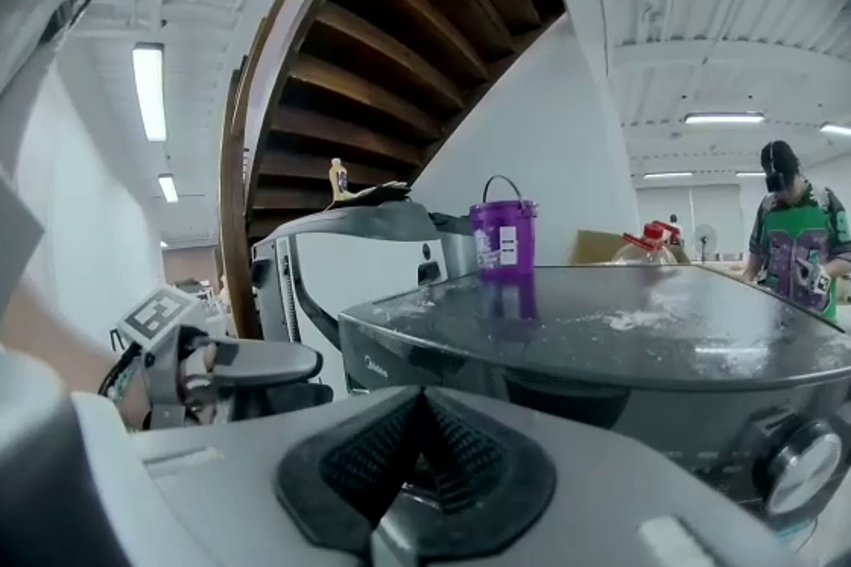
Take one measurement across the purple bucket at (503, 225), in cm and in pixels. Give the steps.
Physical size ≈ 13.8 cm
Edges: (473, 228), (534, 228)
Size in the image = 534 - 473 = 61 px
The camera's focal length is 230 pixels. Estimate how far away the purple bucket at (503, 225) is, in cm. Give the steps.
Distance from the camera = focal length * physical size / size in the image = 230 * 13.8 / 61 = 52.0 cm
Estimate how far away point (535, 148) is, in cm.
129.6
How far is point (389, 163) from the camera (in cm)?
167.9
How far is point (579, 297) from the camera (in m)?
0.28
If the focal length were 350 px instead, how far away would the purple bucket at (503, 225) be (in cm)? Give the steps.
Distance from the camera = focal length * physical size / size in the image = 350 * 13.8 / 61 = 79.2 cm
